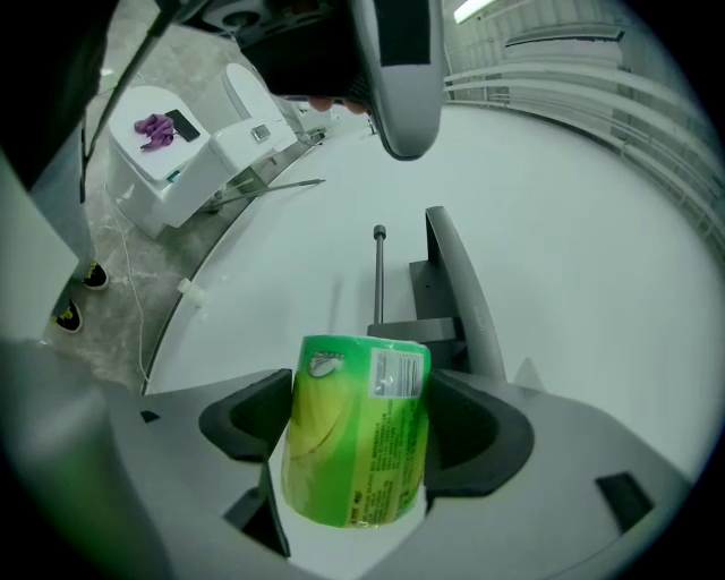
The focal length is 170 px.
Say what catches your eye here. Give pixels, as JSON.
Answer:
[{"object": "bar", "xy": [377, 279]}]

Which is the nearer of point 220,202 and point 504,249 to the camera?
point 504,249

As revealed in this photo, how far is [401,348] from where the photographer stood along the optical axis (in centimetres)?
7.4

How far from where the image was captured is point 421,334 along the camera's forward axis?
11.7 centimetres

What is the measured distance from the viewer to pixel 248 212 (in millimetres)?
1019

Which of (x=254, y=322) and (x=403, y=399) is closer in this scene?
(x=403, y=399)

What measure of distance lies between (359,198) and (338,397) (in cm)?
51.0

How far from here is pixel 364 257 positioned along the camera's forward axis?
0.315 meters

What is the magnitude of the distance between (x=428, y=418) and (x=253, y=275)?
51.6 cm

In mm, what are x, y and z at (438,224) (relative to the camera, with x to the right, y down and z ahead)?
(79, -63, 157)

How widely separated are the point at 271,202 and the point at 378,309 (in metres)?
1.074

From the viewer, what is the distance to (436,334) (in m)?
0.113

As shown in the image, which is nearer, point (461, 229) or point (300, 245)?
point (461, 229)

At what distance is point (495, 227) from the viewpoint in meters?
0.240

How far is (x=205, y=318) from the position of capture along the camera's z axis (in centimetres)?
43.2

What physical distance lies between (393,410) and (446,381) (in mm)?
26

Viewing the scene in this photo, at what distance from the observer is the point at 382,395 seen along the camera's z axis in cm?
6.4

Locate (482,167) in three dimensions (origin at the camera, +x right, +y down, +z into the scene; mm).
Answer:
(346, -344, 367)
